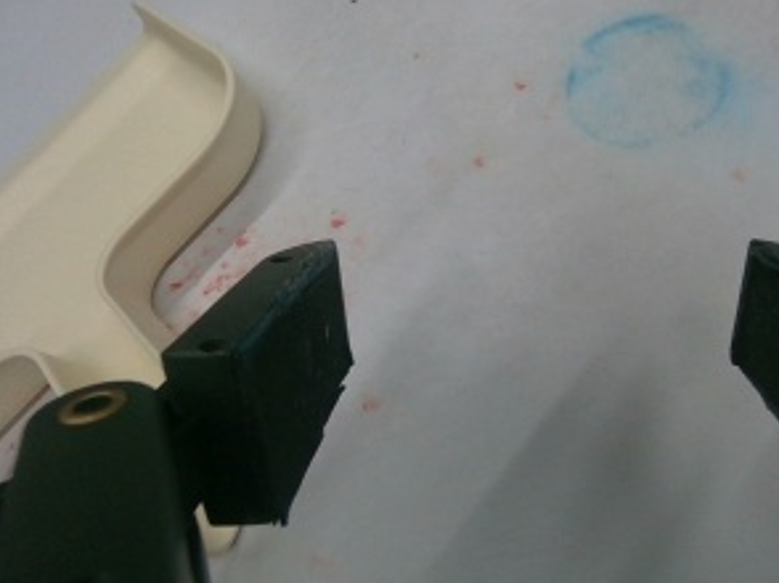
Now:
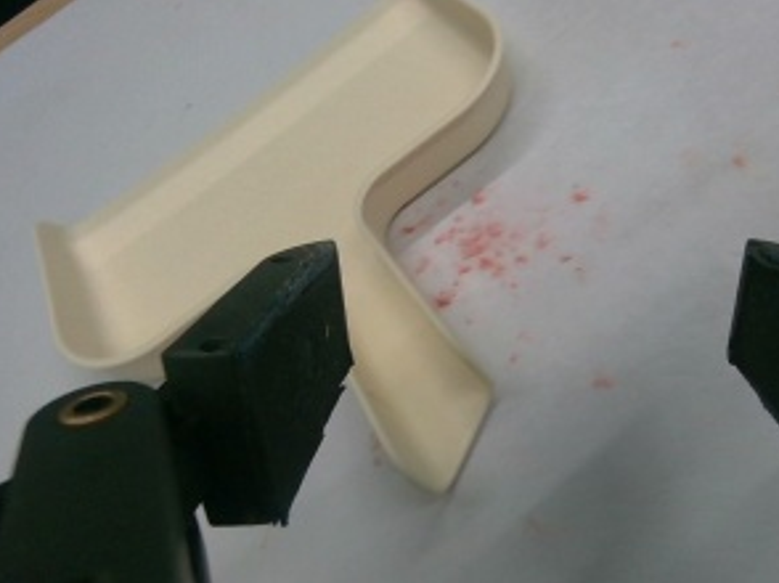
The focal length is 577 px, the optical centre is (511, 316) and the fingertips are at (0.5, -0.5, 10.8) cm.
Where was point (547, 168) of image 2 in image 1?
[305, 199]
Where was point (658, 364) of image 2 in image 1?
[420, 375]
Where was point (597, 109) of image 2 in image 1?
[348, 132]
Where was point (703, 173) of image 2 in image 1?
[448, 179]
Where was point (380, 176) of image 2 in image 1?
[121, 238]
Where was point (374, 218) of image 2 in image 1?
[128, 281]
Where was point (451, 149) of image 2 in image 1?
[203, 196]
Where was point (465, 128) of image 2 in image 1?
[212, 172]
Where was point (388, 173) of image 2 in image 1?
[130, 234]
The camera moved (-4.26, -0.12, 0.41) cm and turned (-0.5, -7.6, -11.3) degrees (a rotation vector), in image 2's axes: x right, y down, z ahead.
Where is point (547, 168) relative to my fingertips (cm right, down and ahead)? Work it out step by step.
In image 1: (305, 199)
Lens distortion: small
Without the rotation = (305, 199) rotated by (0.5, 7.6, 11.3) degrees = (413, 168)
Shift in x = 413 - 547 = -134 px
Pixels from centre = 413 - 511 = -98 px
Depth = (focal length * move right - pixels from centre * move ahead) / shift = (577 * (-4.26) - (-98) * 0.41) / (-134) = (-2458.02 - (-40.18)) / (-134) = -2417.84 / (-134) = 18.0 cm
Right of the camera = (x - centre x) * depth / focal length = (547 - 511) * 18.0 / 577 = 1.1 cm
Down from the camera = (y - centre y) * depth / focal length = (168 - 316) * 18.0 / 577 = -4.6 cm
Offset = (right, down, depth) - fingertips = (1.1, -4.6, 18.0) - (0.5, -0.5, 10.8) = (0.6, -4.1, 7.2) cm
Between the fingers? no
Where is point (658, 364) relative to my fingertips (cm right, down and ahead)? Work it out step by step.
In image 1: (420, 375)
Lens distortion: small
Without the rotation = (420, 375) rotated by (0.5, 7.6, 11.3) degrees = (488, 358)
Shift in x = 488 - 658 = -170 px
Pixels from centre = 488 - 511 = -23 px
Depth = (focal length * move right - pixels from centre * move ahead) / shift = (577 * (-4.26) - (-23) * 0.41) / (-170) = (-2458.02 - (-9.43)) / (-170) = -2448.59 / (-170) = 14.4 cm
Right of the camera = (x - centre x) * depth / focal length = (658 - 511) * 14.4 / 577 = 3.7 cm
Down from the camera = (y - centre y) * depth / focal length = (364 - 316) * 14.4 / 577 = 1.2 cm
Offset = (right, down, depth) - fingertips = (3.7, 1.2, 14.4) - (0.5, -0.5, 10.8) = (3.2, 1.7, 3.6) cm
Between the fingers? no
